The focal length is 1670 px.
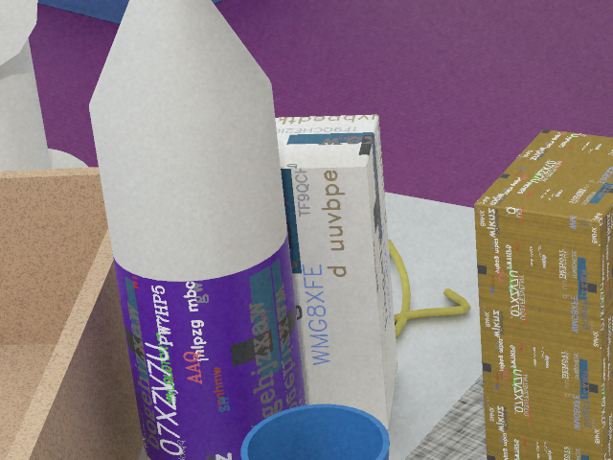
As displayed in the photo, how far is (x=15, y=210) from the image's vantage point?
1.016 meters

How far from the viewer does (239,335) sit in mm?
812

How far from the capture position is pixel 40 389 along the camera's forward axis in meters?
0.786

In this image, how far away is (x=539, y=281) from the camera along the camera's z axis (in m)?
0.820

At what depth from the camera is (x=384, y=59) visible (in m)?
3.403

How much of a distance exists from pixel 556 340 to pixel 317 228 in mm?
143

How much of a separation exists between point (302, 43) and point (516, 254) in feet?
9.001

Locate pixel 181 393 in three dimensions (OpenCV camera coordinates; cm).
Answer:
(-6.2, 8.1, 82.6)

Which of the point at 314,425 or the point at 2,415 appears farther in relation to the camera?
the point at 2,415

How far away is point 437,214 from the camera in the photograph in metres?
1.178

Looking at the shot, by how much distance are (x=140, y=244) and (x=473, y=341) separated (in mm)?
296

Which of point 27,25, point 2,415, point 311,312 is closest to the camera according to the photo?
point 311,312

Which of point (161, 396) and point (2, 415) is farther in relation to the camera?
point (2, 415)

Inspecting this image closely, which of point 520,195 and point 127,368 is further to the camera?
point 127,368

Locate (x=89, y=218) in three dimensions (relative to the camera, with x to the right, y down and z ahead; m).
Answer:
(-0.132, -0.007, 1.014)

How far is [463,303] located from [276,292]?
26.0 centimetres

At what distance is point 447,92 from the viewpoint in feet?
10.564

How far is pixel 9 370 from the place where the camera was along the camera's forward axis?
3.392 feet

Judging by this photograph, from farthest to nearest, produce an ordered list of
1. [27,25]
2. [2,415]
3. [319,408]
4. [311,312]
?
[27,25] → [2,415] → [311,312] → [319,408]

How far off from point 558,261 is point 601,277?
0.022m

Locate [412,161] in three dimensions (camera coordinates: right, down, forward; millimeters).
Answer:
(188, -121, 2954)

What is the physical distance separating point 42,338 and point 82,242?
0.077m

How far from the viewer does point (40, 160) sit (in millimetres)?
1185
